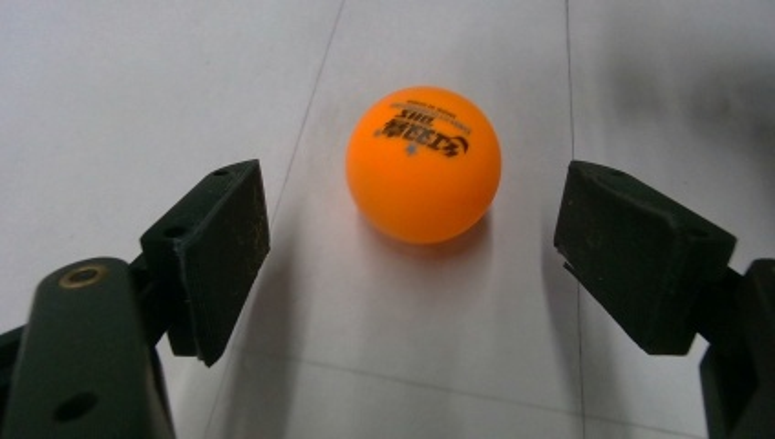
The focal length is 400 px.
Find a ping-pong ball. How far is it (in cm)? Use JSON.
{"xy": [423, 150], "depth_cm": 8.6}
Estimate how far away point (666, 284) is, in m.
0.068
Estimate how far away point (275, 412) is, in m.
0.096
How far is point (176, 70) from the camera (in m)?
0.136
